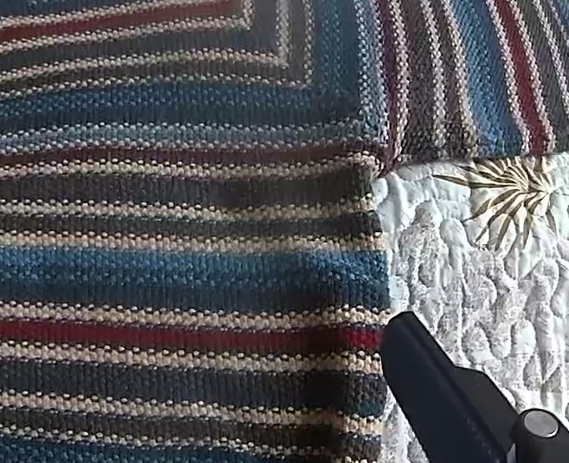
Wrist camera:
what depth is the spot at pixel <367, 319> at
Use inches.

9.5 inches

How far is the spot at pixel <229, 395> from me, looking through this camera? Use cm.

23.6 centimetres

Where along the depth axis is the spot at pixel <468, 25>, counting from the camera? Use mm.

335 millimetres

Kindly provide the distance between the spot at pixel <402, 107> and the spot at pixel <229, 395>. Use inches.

7.3 inches

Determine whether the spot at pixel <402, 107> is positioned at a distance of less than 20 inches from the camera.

Yes

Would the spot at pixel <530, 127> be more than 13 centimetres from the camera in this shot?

Yes

